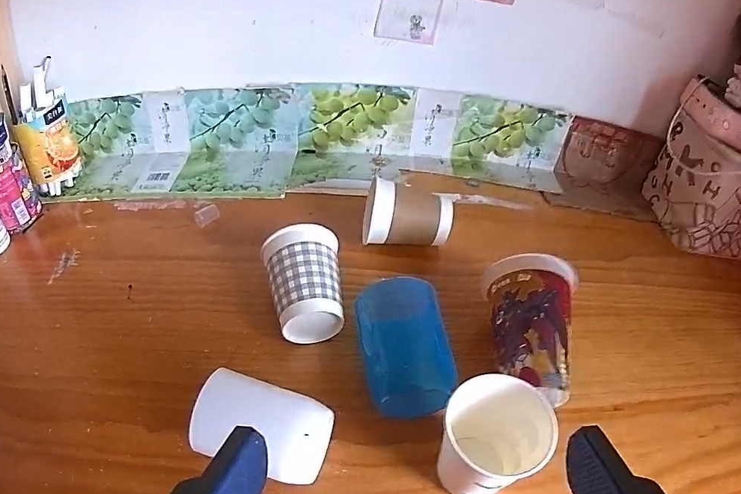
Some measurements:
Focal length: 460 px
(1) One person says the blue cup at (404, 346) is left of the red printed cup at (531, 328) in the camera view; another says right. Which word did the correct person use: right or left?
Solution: left
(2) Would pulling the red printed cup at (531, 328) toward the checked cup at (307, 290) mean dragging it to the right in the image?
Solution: no
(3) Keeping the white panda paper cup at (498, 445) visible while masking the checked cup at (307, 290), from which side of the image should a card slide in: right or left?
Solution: left
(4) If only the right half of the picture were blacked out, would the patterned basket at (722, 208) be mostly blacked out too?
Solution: yes
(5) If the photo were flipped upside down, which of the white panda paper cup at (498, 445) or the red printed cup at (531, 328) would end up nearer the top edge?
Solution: the white panda paper cup
